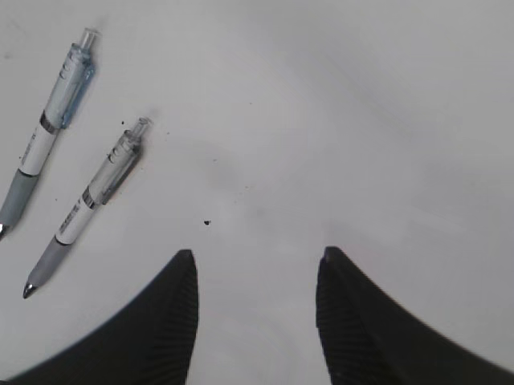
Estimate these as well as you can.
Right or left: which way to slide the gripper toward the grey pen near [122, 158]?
left

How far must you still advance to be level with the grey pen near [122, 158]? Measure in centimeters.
11.5 cm

